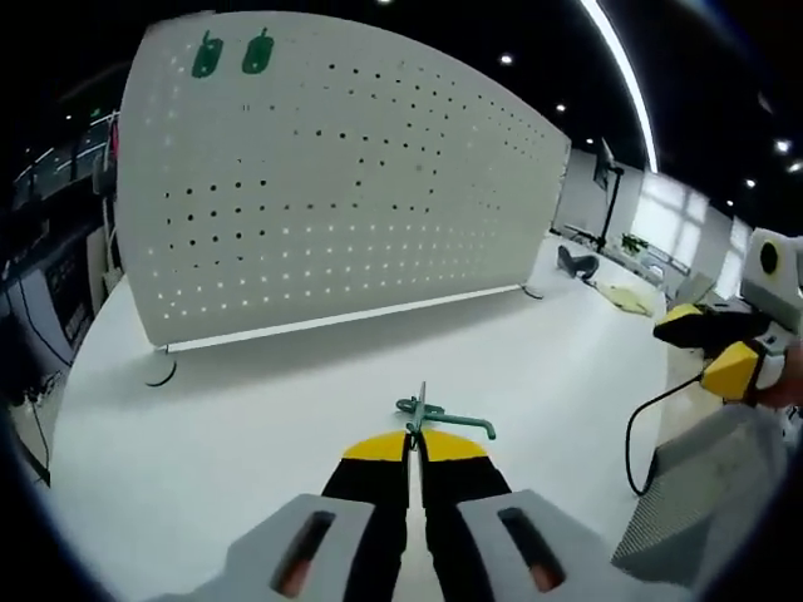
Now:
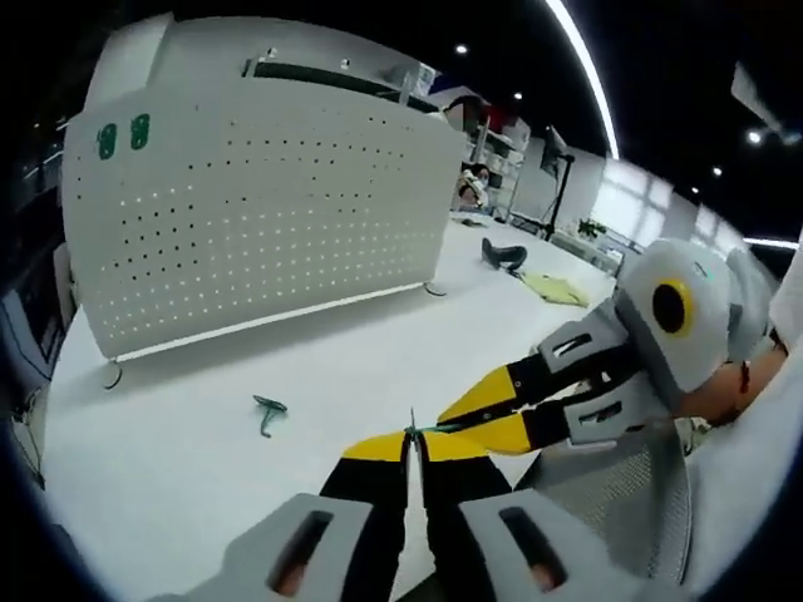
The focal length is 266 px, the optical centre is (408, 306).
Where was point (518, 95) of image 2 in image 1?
[561, 107]
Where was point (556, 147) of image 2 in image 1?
[607, 160]
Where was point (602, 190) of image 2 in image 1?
[642, 203]
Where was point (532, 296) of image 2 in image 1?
[608, 305]
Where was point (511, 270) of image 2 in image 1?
[584, 279]
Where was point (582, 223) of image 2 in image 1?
[625, 238]
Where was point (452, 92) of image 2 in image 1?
hidden
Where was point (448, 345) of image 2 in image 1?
[565, 346]
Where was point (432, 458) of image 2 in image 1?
on the gripper
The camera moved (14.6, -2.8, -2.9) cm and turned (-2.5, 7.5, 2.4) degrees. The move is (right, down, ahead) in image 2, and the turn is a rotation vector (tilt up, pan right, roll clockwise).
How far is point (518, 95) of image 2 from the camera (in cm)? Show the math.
In image 1: (561, 107)
Lens distortion: too large to triangulate
Depth by eye ≈ 312.7 cm
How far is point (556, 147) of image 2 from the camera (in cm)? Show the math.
In image 1: (607, 160)
Lens distortion: too large to triangulate
Depth by eye ≈ 154.0 cm
